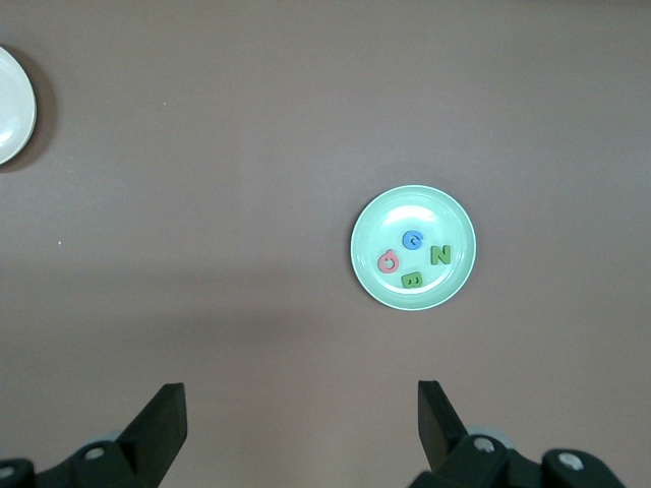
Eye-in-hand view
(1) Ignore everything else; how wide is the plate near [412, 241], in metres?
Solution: roughly 0.196 metres
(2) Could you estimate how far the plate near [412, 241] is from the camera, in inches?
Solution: roughly 24.9 inches
